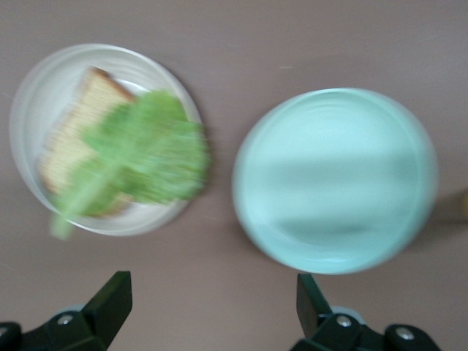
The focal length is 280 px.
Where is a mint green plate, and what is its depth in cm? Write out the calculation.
Pixel: (335, 179)
Edge pixels: (334, 88), (334, 273)
Size in pixels = 273 − 88 = 185 px
Physical size ≈ 20.1 cm
Distance = focal length × physical size / size in pixels = 280 × 20.1 / 185 = 30.4 cm
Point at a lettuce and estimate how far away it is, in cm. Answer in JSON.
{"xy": [151, 157], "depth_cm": 28.7}
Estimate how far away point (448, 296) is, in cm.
34.5
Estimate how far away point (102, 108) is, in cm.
29.5
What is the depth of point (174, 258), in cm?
34.9
